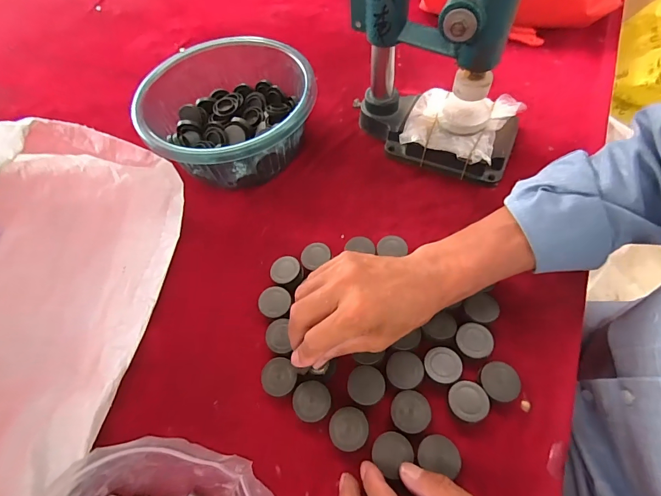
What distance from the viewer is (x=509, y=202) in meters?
0.326

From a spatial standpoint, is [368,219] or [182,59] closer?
[368,219]

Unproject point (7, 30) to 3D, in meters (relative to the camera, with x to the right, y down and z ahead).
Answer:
(-0.637, -0.429, 0.726)

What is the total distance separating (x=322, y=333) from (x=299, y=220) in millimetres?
188

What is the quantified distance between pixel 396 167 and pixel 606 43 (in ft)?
1.306

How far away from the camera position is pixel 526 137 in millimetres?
482

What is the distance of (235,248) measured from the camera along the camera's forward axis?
16.61 inches

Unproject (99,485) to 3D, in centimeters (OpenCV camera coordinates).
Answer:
(-17.0, 17.6, 27.2)

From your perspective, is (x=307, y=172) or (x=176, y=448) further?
(x=307, y=172)

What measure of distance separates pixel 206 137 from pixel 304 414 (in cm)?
35.9

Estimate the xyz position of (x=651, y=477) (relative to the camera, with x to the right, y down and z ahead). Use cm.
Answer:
(23.5, 16.8, 27.0)

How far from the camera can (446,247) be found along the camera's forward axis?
0.320 metres

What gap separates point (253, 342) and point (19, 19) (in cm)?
87.8

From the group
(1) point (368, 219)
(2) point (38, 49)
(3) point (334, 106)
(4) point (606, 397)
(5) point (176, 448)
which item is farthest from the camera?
(2) point (38, 49)

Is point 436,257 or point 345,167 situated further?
point 345,167

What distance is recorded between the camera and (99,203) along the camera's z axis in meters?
0.469

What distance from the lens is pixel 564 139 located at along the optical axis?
47.8 cm

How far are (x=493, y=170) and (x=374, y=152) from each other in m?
0.150

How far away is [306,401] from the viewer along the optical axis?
318 mm

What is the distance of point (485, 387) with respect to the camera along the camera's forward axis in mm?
315

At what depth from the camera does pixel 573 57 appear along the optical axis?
1.831ft

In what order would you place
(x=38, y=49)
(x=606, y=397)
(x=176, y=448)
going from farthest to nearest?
(x=38, y=49)
(x=606, y=397)
(x=176, y=448)

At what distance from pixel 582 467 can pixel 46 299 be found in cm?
59.7
